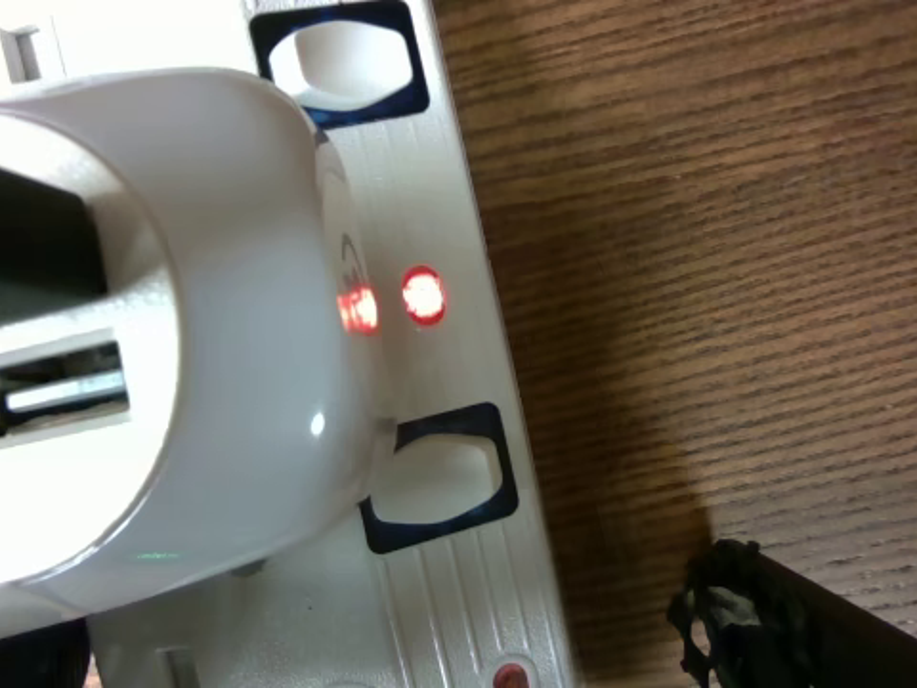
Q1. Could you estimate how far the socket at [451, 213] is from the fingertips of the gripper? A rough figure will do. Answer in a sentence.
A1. The distance from the fingertips to the socket at [451, 213] is 5 centimeters.

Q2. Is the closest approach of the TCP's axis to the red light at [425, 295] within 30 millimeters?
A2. No.

